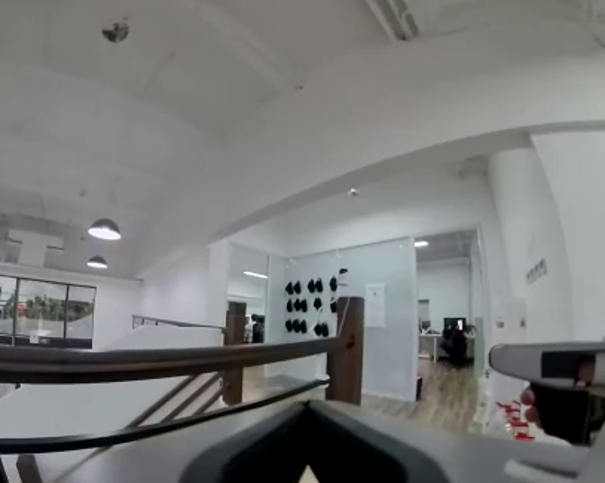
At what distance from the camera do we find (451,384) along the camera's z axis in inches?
113.08

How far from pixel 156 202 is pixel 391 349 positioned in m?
5.054

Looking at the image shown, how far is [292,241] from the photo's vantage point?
4.489m

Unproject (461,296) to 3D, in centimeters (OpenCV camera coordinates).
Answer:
(350.7, 105.0, 422.3)

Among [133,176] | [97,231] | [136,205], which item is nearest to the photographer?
[97,231]

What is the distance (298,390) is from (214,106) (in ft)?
10.210

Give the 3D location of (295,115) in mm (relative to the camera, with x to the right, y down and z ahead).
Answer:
(-70, -1303, 2246)

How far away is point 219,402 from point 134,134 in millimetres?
3640

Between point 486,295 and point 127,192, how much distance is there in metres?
6.012

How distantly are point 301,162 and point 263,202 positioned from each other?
0.506 meters

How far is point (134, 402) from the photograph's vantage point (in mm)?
1205

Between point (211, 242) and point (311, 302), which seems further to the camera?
point (311, 302)

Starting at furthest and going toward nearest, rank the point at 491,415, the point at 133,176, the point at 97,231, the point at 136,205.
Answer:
1. the point at 136,205
2. the point at 133,176
3. the point at 97,231
4. the point at 491,415

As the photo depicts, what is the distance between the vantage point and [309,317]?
3840 mm

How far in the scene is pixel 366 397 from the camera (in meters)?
2.605

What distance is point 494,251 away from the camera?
7.742 feet

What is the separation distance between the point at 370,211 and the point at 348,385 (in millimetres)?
2864

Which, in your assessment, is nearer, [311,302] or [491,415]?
[491,415]

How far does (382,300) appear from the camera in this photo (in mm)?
3169

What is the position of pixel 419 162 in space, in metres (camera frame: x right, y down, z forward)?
(0.778, -0.555, 1.432)

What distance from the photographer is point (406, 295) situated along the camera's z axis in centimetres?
298.4

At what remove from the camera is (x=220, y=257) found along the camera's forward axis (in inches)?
129.04

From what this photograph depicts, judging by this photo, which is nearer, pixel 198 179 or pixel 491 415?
pixel 491 415
